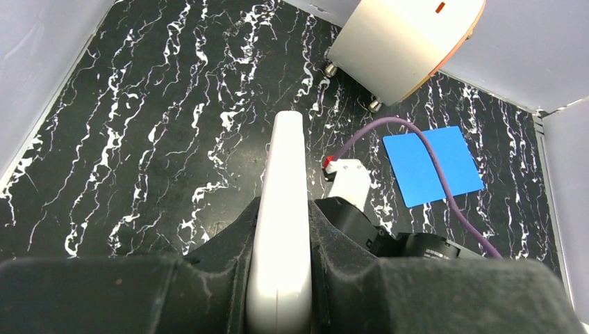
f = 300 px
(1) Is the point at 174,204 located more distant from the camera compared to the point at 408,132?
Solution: No
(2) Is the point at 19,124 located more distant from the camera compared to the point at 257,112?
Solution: No
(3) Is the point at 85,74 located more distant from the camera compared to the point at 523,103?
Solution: No
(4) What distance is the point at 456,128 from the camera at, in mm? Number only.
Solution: 732
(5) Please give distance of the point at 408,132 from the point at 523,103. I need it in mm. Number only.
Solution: 477
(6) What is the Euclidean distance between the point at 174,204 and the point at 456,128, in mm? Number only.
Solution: 665
